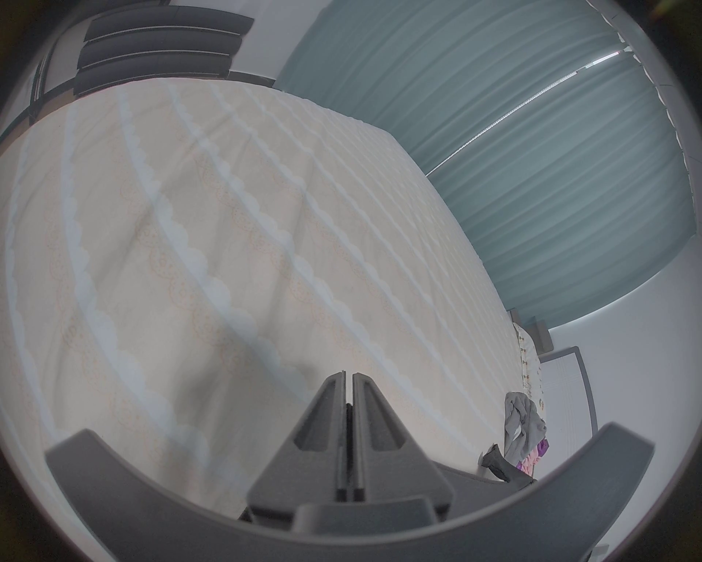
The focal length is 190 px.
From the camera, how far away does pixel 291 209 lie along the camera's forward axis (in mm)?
193

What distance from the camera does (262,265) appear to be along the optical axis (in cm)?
14.8

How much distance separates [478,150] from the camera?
931mm

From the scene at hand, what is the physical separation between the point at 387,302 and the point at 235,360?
178 mm

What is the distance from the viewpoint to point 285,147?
23.4cm

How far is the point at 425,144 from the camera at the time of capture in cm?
106.9

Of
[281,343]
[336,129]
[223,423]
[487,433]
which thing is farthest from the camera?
[336,129]

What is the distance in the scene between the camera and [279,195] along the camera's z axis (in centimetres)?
19.2

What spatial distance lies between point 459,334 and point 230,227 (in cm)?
41.5

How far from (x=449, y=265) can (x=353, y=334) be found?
403 millimetres

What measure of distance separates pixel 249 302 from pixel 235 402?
0.070 m

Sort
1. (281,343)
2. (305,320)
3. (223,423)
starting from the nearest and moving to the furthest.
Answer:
(223,423) < (281,343) < (305,320)

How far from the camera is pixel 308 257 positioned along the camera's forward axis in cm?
18.3

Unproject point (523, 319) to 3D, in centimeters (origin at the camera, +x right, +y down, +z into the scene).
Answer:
(159.6, 34.9, 134.2)

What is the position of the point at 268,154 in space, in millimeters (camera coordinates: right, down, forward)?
(-104, -162, 205)

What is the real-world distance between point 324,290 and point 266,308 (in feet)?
0.194

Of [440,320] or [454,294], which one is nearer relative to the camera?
[440,320]

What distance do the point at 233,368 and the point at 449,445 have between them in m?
0.304

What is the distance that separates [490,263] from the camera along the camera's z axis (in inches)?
49.64

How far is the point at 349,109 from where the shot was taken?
115.8cm

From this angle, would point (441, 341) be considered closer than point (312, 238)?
No

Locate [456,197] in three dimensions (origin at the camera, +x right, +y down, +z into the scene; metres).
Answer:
(0.747, -0.588, 1.153)

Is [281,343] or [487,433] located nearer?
[281,343]
